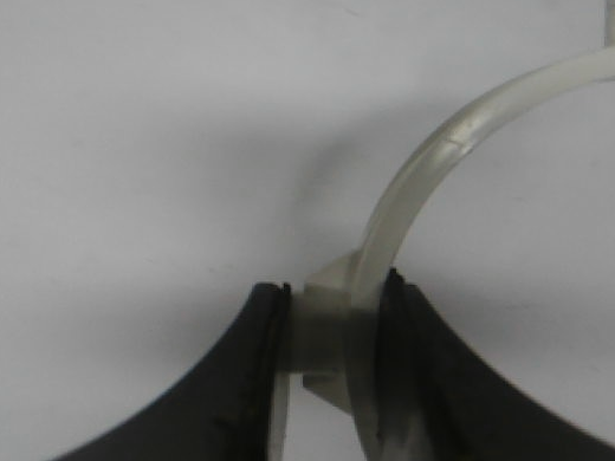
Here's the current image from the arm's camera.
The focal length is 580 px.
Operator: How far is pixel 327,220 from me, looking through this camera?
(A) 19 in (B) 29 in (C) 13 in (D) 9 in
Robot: D
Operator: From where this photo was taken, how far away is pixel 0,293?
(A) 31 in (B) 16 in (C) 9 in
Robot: C
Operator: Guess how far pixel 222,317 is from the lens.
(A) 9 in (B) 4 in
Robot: A
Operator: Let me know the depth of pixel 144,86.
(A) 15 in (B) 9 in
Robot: B
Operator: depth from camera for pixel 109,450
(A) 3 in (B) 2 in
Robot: A
